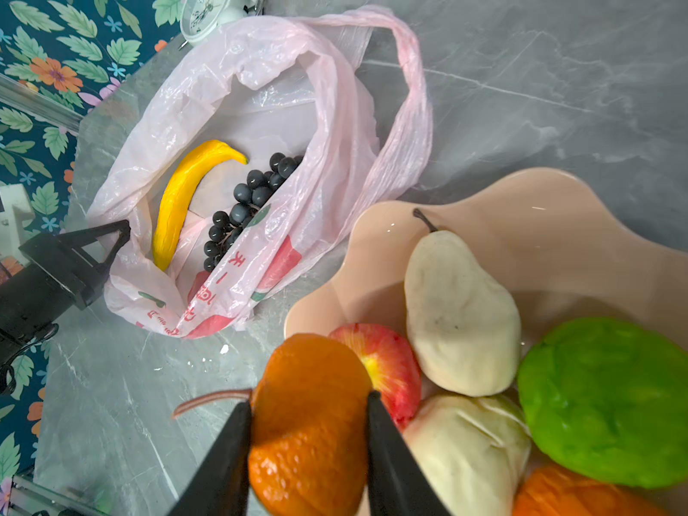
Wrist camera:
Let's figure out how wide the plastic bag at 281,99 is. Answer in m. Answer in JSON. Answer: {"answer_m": 0.204}
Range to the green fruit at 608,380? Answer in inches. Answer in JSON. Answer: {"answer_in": 4.7}
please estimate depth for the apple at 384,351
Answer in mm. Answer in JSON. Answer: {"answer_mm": 167}
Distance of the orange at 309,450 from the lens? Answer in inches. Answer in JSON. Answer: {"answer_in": 2.8}
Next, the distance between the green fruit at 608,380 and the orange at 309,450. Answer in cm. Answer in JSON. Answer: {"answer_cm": 13.3}
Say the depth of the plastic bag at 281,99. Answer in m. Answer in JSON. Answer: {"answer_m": 0.345}
